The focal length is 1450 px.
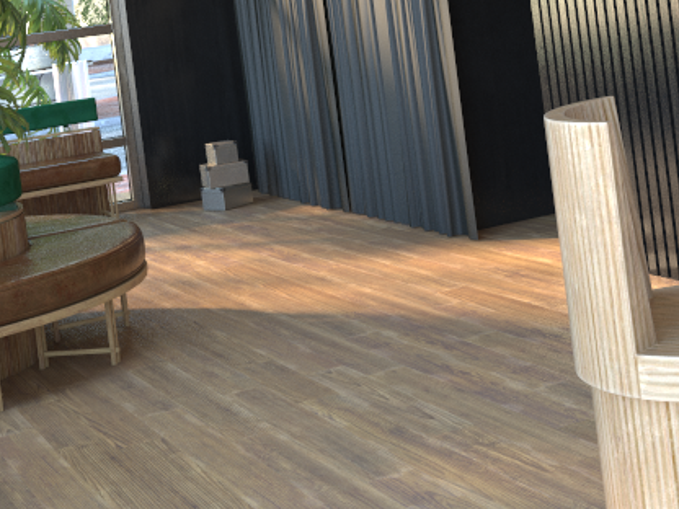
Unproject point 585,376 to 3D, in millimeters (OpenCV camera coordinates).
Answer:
(445, 214, 2693)

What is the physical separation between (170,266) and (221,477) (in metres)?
3.64

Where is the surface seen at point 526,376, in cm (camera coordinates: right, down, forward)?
(64, 41, 510)

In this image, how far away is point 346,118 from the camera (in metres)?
8.82

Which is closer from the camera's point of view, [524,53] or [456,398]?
[456,398]

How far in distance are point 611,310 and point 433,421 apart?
2.23 meters

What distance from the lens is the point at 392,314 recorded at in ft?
20.6

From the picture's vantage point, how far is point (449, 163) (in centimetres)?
776

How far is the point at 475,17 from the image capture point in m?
7.77

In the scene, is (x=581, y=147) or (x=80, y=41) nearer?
(x=581, y=147)

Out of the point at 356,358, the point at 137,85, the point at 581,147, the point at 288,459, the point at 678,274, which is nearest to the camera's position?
the point at 581,147

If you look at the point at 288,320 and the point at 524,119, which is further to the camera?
the point at 524,119

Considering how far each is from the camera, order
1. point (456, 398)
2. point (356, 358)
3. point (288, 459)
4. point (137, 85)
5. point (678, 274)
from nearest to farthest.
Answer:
point (288, 459), point (456, 398), point (356, 358), point (678, 274), point (137, 85)

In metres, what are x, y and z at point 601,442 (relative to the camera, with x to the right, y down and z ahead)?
(0.48, 0.34, 2.77)

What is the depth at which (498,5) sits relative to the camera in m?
7.82

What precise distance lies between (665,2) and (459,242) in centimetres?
217

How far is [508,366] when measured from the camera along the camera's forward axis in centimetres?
525

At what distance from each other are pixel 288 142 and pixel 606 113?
6.95 meters

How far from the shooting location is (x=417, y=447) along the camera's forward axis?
4.52 metres

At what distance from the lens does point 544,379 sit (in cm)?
504

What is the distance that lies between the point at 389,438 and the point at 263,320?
1.90 meters

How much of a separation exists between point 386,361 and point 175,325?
4.58 ft

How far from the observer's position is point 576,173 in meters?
2.57
